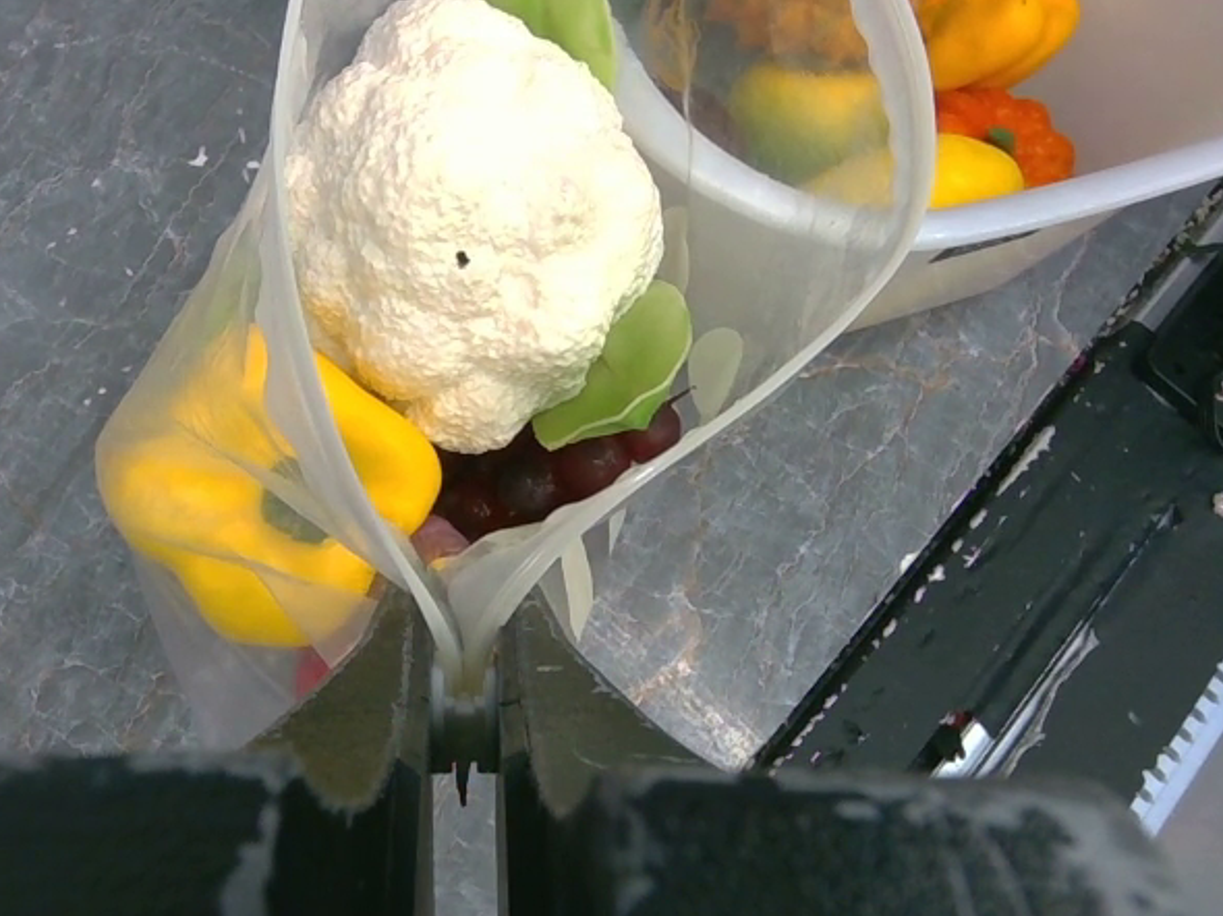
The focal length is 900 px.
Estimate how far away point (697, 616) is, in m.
0.361
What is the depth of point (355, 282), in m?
0.212
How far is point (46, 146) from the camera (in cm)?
39.9
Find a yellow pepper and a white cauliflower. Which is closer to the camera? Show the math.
Yellow pepper: at (1000, 32), depth ≈ 36.0 cm
White cauliflower: at (475, 204), depth ≈ 20.0 cm
Depths: 20.0 < 36.0
Closer to the camera: white cauliflower
